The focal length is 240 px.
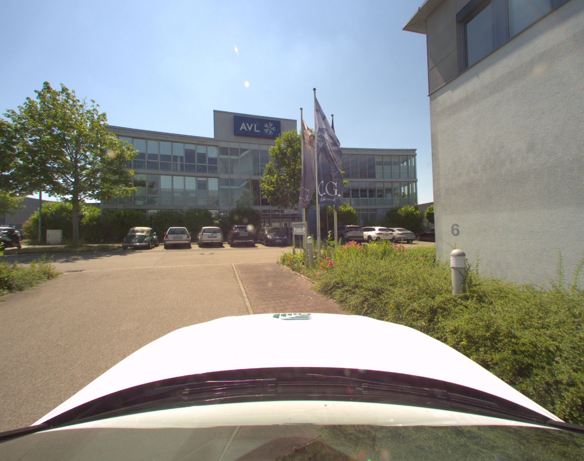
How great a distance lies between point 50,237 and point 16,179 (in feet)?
21.3

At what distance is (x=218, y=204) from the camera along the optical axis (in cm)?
2675

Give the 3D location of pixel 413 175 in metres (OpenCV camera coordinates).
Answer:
(16.50, -7.43, 32.37)

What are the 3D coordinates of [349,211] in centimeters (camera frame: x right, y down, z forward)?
(631, -206, 2645)

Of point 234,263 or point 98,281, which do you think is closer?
point 98,281

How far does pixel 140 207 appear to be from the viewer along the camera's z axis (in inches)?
922

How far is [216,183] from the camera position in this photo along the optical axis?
1050 inches

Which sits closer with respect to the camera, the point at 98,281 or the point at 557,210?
the point at 557,210

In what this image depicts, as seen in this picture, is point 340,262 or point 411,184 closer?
point 340,262

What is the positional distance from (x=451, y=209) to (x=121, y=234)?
904 inches

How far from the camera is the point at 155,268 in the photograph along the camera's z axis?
8840mm

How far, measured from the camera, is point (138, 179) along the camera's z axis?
2364 centimetres

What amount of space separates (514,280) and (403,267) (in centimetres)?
436

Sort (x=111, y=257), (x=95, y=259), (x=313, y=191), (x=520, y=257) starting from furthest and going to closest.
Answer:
(x=111, y=257) > (x=95, y=259) > (x=313, y=191) > (x=520, y=257)

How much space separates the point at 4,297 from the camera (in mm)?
5214

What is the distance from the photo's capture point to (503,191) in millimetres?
6454

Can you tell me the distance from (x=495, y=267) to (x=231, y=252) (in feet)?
39.1

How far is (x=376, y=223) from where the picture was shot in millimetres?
28706

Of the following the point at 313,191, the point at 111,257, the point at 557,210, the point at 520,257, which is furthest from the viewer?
the point at 111,257

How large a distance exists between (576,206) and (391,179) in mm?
28481

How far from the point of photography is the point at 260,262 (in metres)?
10.4

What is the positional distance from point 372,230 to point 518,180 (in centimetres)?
1521

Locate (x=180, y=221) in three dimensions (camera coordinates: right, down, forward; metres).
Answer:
(-10.79, -0.88, 22.44)
